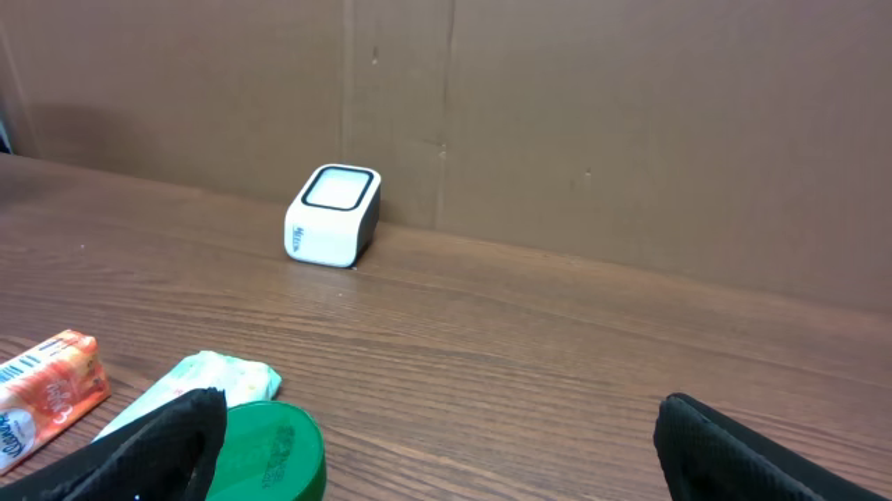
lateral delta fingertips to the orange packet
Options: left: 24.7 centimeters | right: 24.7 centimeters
left: 24.7 centimeters
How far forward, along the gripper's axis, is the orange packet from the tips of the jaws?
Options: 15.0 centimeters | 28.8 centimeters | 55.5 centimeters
15.0 centimeters
